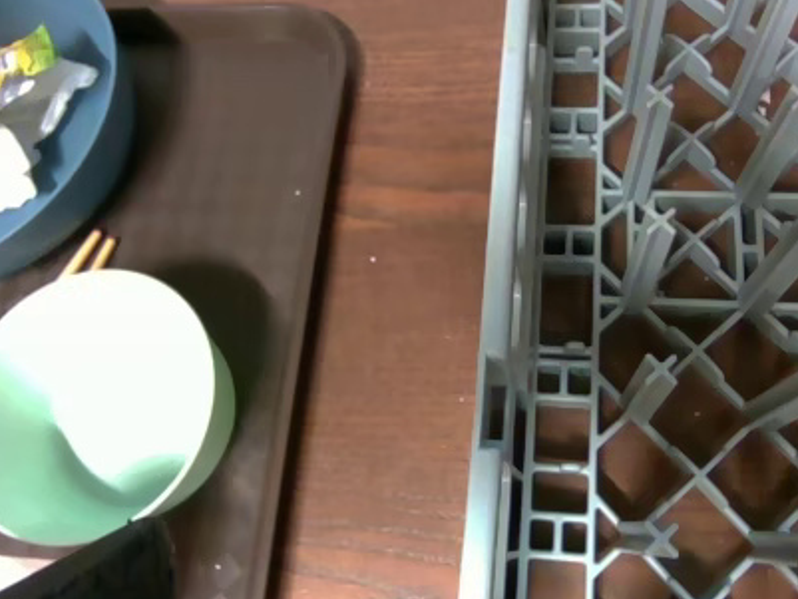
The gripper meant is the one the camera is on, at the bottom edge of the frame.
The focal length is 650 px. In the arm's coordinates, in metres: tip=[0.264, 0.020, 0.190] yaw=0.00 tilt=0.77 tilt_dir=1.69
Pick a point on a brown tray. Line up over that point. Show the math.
Brown tray: pixel (215, 211)
Going straight down, the gripper lands at: (531, 563)
Offset right in the picture: about -0.172 m
Offset up in the picture: about 0.181 m
Picture right, in the arm's axes = (cos(yaw), sin(yaw)) = (cos(0.00), sin(0.00)) = (1.000, 0.000)
Picture up, in the arm's axes = (-sin(yaw), cos(yaw)) = (0.000, 1.000)
Move = offset right * picture right + offset up * picture up = -0.172 * (1.000, 0.000) + 0.181 * (0.000, 1.000) = (-0.172, 0.181) m
Goal = tip + move = (0.264, 0.020) + (-0.172, 0.181) = (0.092, 0.201) m
Length of the move = sqrt((-0.172)^2 + 0.181^2) = 0.250 m
Lined up before the move (within 0.02 m)? 0.250 >= 0.02, so no
